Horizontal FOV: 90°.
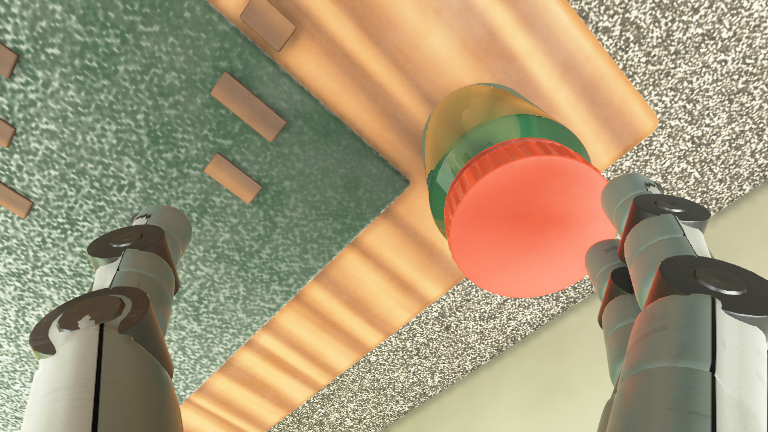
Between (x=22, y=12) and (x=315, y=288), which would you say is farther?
(x=315, y=288)

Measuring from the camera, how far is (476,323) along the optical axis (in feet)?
4.26

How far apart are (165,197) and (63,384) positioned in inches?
10.54

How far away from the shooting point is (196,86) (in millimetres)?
258

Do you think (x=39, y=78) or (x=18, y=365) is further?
(x=18, y=365)

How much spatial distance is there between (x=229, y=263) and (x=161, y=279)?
9.49 inches

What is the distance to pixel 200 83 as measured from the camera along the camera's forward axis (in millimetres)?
257

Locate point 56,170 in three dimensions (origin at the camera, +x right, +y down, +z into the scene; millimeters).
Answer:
(-246, -34, 292)

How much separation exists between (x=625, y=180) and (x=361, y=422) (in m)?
1.69

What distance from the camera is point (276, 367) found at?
1.291 ft

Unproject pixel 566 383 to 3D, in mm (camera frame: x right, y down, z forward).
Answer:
(515, 473, 1095)

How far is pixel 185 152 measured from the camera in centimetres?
28.1

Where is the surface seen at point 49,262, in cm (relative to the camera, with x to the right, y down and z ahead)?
(-28.7, 4.0, 33.3)

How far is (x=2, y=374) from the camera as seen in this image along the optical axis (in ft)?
1.33

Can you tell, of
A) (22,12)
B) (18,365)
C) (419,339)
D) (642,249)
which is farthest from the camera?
(419,339)

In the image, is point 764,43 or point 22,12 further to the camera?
point 764,43

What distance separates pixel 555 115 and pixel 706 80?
95.1cm

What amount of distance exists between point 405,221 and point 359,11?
0.15 metres

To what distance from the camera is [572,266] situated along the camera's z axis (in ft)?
0.54

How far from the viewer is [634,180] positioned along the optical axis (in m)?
0.11

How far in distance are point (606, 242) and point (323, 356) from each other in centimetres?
31.7

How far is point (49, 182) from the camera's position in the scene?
297 mm

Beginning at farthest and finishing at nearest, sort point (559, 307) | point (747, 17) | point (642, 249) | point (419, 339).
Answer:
point (419, 339), point (559, 307), point (747, 17), point (642, 249)
